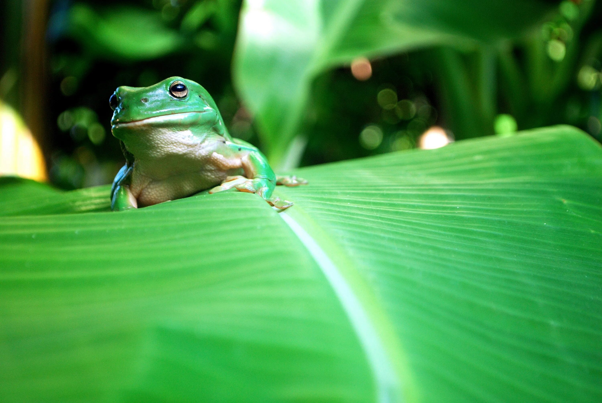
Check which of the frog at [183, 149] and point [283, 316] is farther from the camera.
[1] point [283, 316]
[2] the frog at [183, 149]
[2] the frog at [183, 149]
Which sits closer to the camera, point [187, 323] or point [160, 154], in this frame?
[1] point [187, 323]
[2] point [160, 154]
[1] point [187, 323]
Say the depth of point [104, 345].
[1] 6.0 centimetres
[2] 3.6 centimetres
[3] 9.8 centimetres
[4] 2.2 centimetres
[3] 9.8 centimetres
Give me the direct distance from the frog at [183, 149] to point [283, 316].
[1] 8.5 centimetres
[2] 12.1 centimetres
[1] 8.5 centimetres
